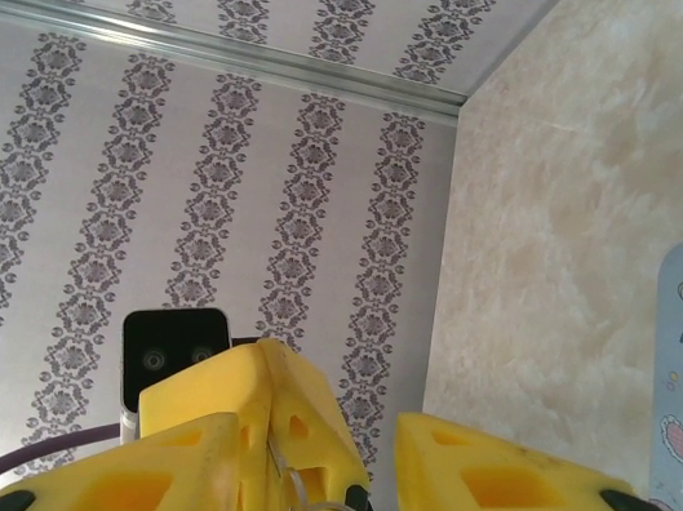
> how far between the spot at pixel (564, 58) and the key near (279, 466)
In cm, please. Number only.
50
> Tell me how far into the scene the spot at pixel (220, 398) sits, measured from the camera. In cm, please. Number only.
11
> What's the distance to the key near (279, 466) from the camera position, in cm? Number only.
11
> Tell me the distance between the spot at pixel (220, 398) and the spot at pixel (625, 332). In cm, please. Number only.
32
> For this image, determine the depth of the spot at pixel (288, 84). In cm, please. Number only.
79
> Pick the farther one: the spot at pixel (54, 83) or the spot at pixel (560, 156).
spot at pixel (54, 83)
